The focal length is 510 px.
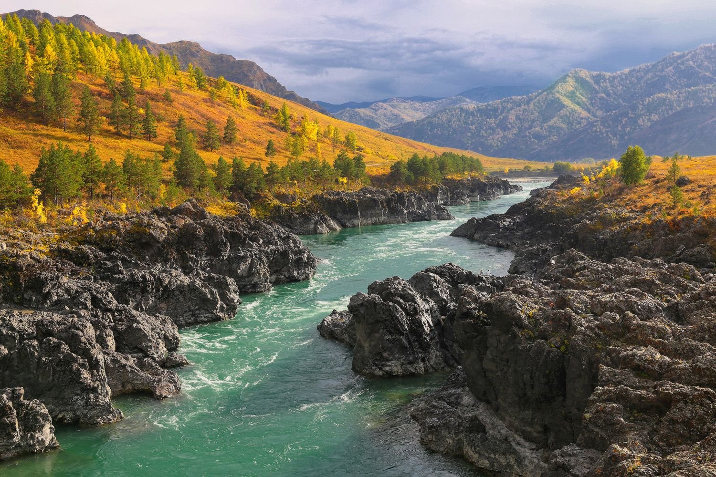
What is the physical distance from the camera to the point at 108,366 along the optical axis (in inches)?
1385

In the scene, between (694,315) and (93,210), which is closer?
(694,315)

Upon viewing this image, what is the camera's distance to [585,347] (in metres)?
24.4

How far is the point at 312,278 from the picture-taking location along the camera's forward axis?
7131 centimetres

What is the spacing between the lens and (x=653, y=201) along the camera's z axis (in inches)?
2977

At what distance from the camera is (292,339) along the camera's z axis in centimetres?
4681

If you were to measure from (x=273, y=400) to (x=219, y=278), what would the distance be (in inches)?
950

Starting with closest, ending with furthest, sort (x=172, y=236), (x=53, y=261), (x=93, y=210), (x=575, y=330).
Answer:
1. (x=575, y=330)
2. (x=53, y=261)
3. (x=172, y=236)
4. (x=93, y=210)

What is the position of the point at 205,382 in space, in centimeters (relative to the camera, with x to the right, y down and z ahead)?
(-1124, 1061, 3766)

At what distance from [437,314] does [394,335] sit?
5.36m

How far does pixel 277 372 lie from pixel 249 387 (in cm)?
297

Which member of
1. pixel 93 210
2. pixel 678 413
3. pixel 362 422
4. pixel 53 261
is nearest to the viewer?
pixel 678 413

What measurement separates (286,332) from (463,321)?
22274 mm

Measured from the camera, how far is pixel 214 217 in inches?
2943

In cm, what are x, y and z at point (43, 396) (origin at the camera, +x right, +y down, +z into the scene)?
(-1925, 966, 3139)

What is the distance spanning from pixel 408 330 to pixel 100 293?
85.8 ft

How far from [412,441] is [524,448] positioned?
6.28 metres

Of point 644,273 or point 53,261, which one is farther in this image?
point 53,261

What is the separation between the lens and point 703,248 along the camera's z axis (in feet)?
149

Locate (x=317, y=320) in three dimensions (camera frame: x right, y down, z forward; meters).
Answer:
(-4.17, 8.36, 52.34)

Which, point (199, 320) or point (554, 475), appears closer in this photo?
point (554, 475)

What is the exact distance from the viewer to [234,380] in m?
38.1

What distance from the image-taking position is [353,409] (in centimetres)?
3325
